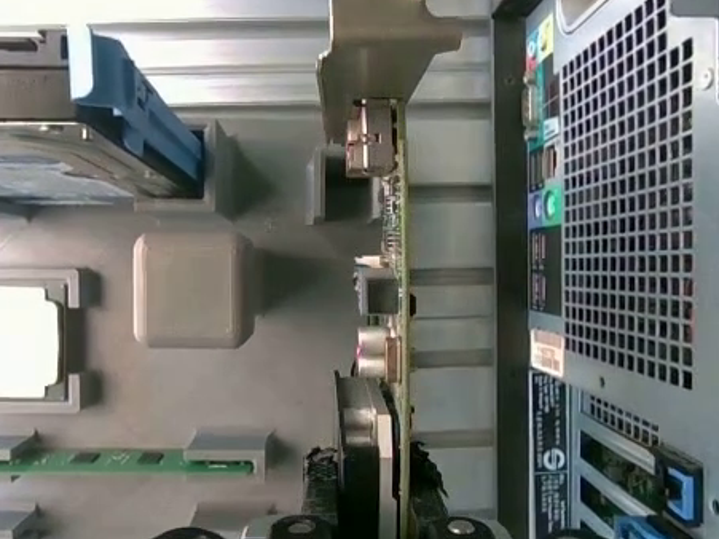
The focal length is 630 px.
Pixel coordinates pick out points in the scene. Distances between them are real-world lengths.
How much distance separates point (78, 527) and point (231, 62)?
0.761 ft

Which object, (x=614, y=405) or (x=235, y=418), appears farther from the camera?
(x=235, y=418)

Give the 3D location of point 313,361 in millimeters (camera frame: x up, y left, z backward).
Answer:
(-44, 22, -296)

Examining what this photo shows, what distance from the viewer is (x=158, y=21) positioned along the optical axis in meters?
0.297

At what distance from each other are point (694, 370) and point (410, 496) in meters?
0.084

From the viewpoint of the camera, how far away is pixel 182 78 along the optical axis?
0.298m

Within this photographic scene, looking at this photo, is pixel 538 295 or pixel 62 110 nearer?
pixel 62 110

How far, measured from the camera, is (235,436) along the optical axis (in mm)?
292

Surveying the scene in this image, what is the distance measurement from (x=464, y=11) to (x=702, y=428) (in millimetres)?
221

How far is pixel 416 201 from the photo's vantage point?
304 millimetres

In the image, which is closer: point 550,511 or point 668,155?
point 668,155

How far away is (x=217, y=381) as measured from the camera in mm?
293

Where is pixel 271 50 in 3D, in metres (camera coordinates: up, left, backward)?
(0.104, 0.042, -0.300)

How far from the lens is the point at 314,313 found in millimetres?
296

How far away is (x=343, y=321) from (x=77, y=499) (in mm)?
152

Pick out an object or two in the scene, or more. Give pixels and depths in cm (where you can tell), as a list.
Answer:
- gpu (380, 316)
- tray (279, 381): 29.5 cm

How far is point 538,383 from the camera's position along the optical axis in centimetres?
29.0

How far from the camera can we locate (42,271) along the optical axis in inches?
10.93
